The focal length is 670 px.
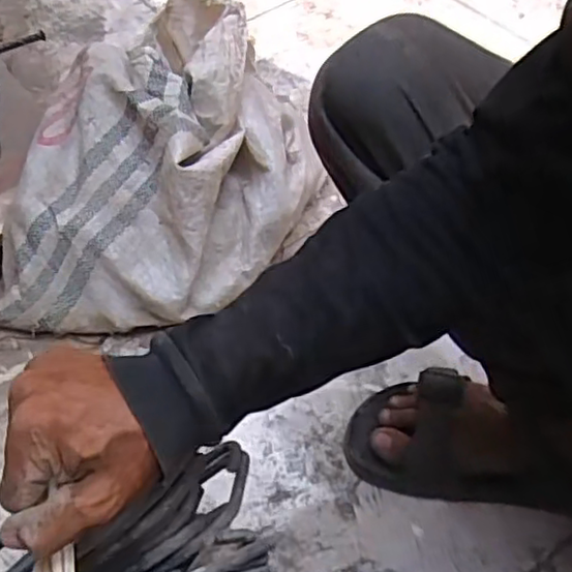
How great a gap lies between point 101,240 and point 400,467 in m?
0.365

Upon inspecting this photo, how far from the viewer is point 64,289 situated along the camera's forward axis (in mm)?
691

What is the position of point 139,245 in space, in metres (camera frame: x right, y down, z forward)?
(-0.158, -0.044, 0.691)

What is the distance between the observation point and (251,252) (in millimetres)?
729

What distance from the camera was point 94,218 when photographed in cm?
68.0

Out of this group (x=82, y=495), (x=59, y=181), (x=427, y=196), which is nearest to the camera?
(x=82, y=495)

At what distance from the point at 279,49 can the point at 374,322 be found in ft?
2.456

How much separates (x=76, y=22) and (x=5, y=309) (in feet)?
1.865

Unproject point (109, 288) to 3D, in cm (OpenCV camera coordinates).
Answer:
(-19.0, 0.1, 69.0)

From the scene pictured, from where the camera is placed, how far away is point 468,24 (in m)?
1.045

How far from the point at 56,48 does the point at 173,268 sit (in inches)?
20.79

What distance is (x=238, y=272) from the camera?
72.3 cm

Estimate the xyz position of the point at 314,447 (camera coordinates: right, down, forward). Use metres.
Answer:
(0.023, 0.155, 0.676)

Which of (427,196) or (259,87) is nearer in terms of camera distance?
(427,196)

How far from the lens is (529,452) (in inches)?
24.45

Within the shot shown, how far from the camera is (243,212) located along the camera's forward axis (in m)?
0.738

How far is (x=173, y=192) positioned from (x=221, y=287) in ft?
0.418

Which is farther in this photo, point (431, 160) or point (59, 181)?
point (59, 181)

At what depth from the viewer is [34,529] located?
30.1 cm

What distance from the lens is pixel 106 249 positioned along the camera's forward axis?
683 millimetres

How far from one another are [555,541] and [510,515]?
0.127 ft

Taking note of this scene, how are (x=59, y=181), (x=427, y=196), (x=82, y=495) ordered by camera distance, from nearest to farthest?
1. (x=82, y=495)
2. (x=427, y=196)
3. (x=59, y=181)
